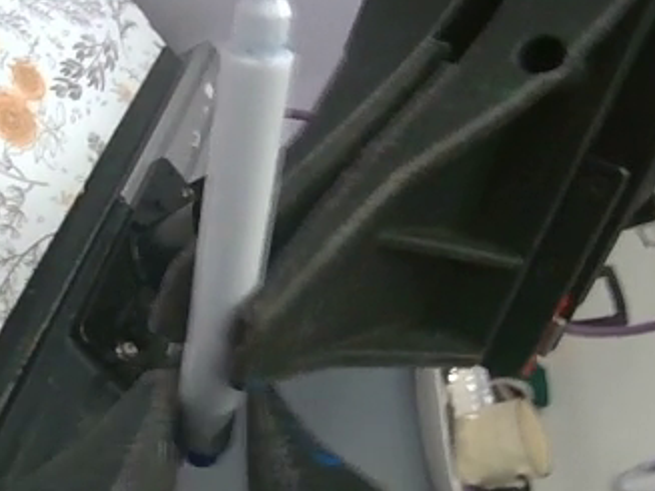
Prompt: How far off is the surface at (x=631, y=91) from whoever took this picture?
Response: 174 mm

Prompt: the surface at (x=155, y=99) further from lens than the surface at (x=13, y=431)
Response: Yes

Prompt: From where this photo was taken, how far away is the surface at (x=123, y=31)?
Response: 631 mm

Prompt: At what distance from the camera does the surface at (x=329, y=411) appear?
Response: 699 mm

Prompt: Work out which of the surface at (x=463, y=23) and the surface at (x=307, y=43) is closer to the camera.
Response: The surface at (x=463, y=23)

